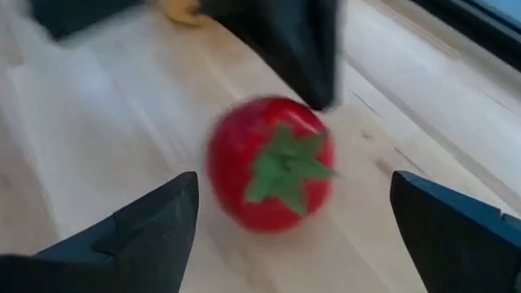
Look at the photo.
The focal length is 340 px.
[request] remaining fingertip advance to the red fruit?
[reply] 1.5 inches
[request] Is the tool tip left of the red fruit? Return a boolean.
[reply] false
